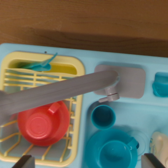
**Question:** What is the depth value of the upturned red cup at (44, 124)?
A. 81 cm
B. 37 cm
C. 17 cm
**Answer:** B

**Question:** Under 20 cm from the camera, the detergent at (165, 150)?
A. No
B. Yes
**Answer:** A

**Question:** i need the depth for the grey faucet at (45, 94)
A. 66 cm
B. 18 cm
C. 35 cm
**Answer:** B

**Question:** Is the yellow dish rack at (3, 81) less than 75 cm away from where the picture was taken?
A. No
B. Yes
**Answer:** B

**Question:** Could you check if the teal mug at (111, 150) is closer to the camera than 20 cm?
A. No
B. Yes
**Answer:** A

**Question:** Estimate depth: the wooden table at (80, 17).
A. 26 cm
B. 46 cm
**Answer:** B

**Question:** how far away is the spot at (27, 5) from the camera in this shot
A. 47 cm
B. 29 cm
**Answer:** A

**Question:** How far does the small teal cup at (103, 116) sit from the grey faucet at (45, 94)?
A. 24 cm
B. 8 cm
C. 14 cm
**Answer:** A

